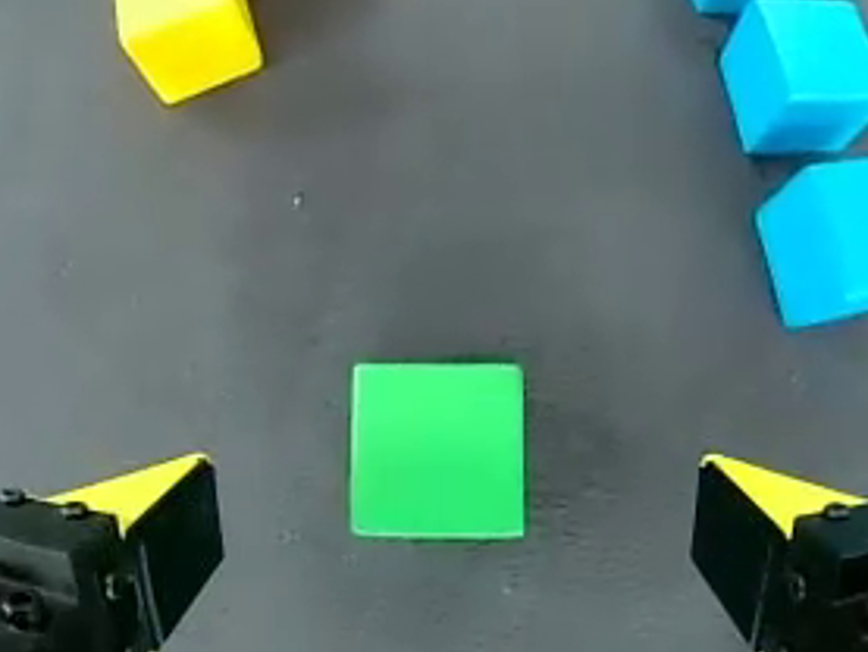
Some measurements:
If someone behind the camera can't find the green cube located at (x=437, y=427), should I say check to the left or right of the blue cube located at (x=847, y=233)? -> left
Suppose the wrist-camera picture is spun 180 degrees. Of the green cube located at (x=437, y=427) or the blue cube located at (x=847, y=233), which ends up closer to the image's bottom? -> the blue cube
If this image were mirrored top-to-bottom, would the green cube located at (x=437, y=427) then be to the left or right of the blue cube located at (x=847, y=233)? -> left
Looking from the bottom of the picture upward, is the blue cube located at (x=847, y=233) seen earlier than the green cube located at (x=437, y=427)? -> no
